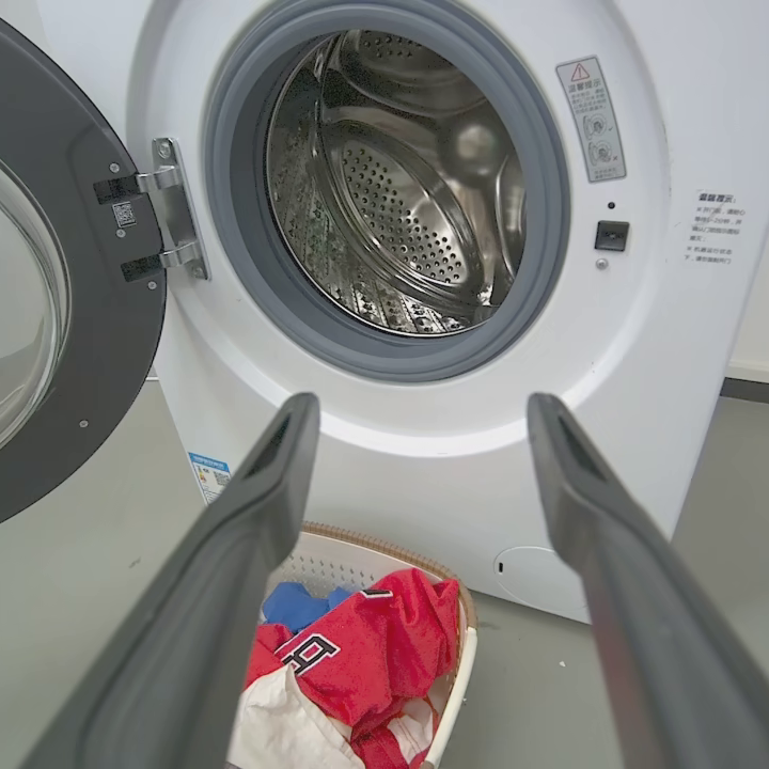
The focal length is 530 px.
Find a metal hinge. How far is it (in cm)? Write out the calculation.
Pixel: (163, 183)
Endpoints: (152, 146), (182, 265)
Size in pixels = sqrt((182 - 152)^2 + (265 - 146)^2) = 123 px
Actual size: about 11.5 cm
Distance from the camera = focal length * actual size / size in pixels = 530 * 11.5 / 123 = 49.6 cm
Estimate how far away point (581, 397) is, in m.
0.46
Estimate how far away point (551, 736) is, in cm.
53.9
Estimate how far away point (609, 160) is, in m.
0.37
